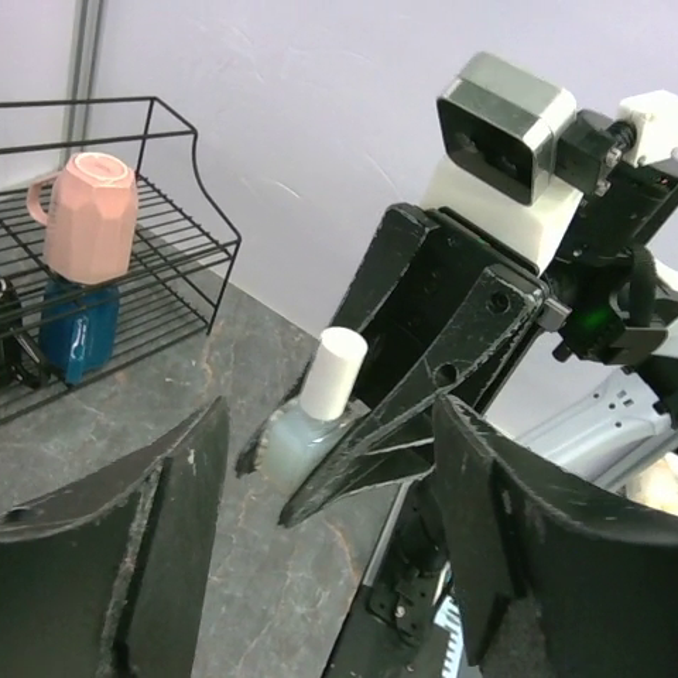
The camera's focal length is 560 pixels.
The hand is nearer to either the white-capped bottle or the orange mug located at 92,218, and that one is the white-capped bottle.
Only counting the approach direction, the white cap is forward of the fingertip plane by 28 mm.
